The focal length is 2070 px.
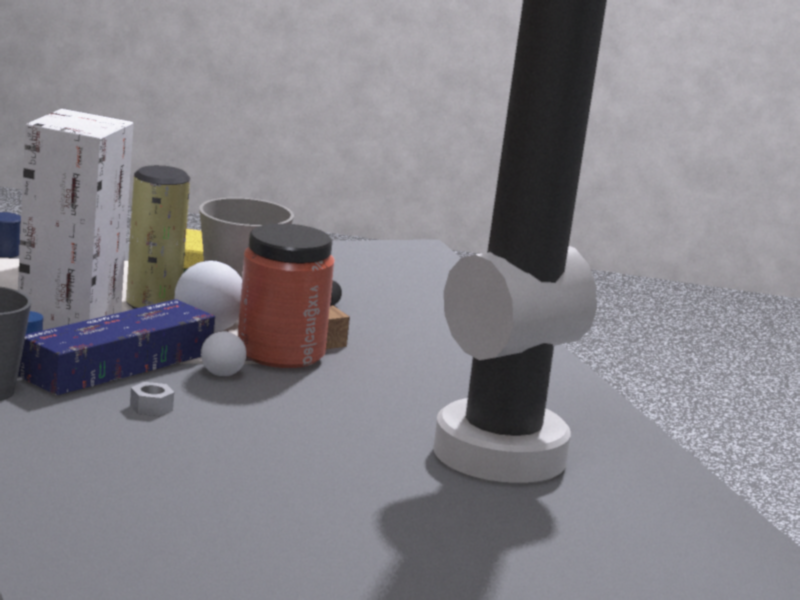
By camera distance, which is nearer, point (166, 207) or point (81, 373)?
point (81, 373)

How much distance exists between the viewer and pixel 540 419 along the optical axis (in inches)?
66.89

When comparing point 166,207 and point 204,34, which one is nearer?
point 166,207

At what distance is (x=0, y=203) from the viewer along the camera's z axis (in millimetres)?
4985

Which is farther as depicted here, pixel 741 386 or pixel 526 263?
pixel 741 386

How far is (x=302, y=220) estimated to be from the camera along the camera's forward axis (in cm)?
504.1

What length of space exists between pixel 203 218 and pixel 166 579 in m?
0.59

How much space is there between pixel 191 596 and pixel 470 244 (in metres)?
3.59

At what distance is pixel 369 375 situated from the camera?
6.169 ft

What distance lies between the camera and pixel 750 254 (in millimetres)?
4918

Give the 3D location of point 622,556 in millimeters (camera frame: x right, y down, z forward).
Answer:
(170, 196, 1574)

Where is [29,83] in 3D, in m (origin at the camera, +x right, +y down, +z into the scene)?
(-0.902, -0.527, 5.025)

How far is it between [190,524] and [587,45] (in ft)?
1.55

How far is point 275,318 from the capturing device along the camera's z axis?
1846 mm

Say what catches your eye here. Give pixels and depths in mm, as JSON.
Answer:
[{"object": "ball", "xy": [223, 353], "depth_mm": 1817}, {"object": "nut", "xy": [152, 399], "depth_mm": 1733}]

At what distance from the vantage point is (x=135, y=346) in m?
1.80

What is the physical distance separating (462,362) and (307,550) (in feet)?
1.47

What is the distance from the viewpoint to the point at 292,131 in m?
4.97
